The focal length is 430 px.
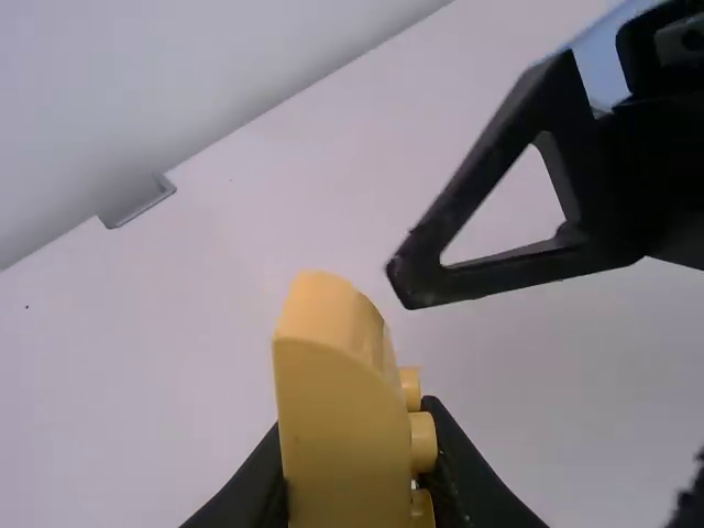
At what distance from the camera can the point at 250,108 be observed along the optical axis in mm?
444

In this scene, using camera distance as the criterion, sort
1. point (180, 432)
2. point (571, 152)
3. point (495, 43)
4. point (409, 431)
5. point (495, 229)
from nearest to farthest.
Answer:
point (409, 431) → point (571, 152) → point (180, 432) → point (495, 229) → point (495, 43)

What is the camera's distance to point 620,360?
255 millimetres

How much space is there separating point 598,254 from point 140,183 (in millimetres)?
402

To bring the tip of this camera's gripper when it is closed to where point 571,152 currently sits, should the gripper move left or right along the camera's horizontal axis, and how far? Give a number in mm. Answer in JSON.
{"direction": "right", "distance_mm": 57}

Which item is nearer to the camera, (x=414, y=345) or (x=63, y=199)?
(x=414, y=345)

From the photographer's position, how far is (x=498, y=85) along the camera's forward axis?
42.8 cm

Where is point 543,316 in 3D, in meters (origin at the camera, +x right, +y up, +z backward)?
(0.118, -0.031, -0.276)

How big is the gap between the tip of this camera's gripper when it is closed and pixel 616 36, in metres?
0.119

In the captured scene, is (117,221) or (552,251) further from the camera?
(117,221)

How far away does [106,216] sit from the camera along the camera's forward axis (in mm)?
370

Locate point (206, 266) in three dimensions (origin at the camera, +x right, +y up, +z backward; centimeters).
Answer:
(-11.8, 0.1, -32.5)

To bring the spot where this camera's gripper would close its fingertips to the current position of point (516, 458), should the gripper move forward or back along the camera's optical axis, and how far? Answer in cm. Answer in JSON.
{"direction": "forward", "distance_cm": 13.4}

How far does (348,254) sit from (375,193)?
6.6cm

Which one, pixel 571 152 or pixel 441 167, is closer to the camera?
pixel 571 152

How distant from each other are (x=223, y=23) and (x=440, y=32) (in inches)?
10.01

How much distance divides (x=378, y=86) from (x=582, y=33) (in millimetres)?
240

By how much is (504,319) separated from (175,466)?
216mm

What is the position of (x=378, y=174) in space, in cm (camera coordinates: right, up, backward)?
(1.5, 8.0, -36.6)

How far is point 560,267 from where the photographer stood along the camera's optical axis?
0.123m

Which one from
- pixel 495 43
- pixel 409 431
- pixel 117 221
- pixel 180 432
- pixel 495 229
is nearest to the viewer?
pixel 409 431

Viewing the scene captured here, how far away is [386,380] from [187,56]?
0.402 metres

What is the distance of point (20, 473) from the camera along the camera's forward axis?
24.7cm

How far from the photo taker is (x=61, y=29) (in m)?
0.302

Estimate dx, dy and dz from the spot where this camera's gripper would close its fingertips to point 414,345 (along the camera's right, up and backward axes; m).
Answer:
(0.033, -0.015, -0.177)

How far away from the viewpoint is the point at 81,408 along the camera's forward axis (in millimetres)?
266

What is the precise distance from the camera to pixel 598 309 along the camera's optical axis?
276 mm
